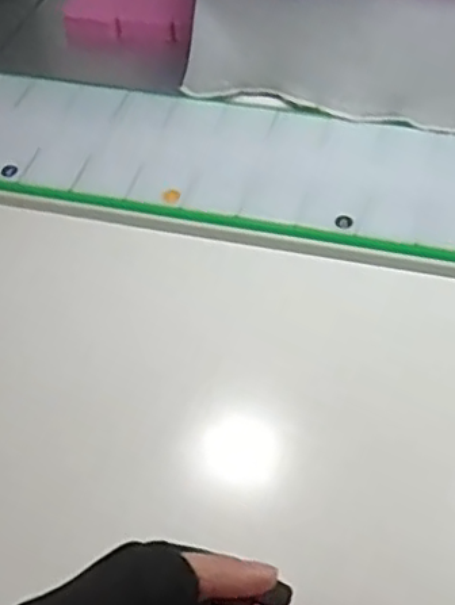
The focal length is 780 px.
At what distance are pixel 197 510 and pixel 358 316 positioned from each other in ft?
0.820

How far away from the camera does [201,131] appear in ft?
1.831

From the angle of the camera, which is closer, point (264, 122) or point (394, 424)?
point (264, 122)

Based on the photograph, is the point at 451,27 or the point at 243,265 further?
the point at 243,265

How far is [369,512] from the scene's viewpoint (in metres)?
0.761

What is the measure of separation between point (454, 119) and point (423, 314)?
0.807 ft

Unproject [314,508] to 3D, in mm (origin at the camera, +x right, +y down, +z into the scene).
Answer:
(87, 205, 775)

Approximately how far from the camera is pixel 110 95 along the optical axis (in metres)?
0.597

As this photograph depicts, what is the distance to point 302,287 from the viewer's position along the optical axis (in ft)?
2.479

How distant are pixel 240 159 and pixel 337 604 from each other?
462mm

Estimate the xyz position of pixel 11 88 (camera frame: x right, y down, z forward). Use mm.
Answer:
(-165, -164, 612)

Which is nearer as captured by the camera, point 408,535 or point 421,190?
point 421,190

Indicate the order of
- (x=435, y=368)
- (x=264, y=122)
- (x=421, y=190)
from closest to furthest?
(x=421, y=190)
(x=264, y=122)
(x=435, y=368)

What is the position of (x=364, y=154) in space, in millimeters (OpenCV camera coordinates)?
(94, -101, 532)

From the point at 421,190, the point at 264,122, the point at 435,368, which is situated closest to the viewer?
the point at 421,190

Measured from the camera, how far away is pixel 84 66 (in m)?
0.673

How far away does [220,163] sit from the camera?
21.01 inches

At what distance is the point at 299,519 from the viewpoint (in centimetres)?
77.2

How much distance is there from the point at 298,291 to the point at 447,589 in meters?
0.315

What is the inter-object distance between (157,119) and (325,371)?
31.8 cm

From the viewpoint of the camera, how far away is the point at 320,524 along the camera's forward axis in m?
0.771

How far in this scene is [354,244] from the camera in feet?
1.604

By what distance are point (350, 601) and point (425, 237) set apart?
16.89 inches
